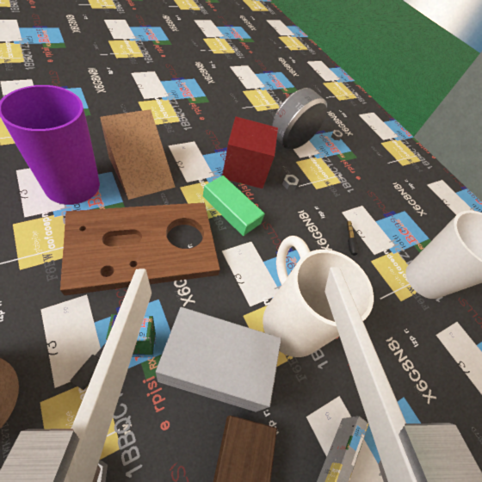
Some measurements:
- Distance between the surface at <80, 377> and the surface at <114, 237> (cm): 14.4 centimetres
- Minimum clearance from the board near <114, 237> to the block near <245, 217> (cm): 1.1 centimetres
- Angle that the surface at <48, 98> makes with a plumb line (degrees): 1 degree
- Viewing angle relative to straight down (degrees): 35 degrees
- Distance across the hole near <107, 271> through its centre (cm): 1.3 centimetres
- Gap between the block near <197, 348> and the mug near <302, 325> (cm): 0.9 centimetres
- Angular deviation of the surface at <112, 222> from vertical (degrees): 90 degrees
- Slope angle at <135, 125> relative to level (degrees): 39 degrees
